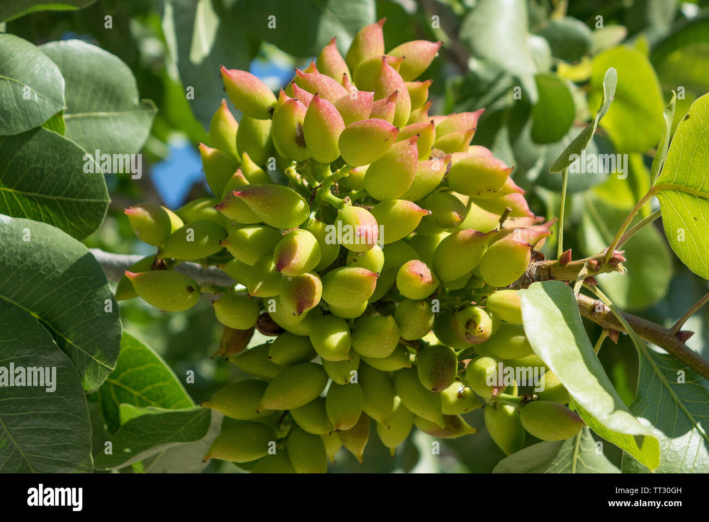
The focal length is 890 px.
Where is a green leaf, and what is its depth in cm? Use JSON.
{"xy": [582, 368], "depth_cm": 23.4}
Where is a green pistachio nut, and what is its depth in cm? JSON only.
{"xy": [165, 289], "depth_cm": 26.3}
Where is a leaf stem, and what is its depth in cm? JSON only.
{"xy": [562, 212], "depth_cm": 28.5}
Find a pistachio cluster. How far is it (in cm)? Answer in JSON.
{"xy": [354, 265], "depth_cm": 25.0}
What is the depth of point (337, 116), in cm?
25.2
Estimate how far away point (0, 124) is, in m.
0.28
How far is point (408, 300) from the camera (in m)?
0.26
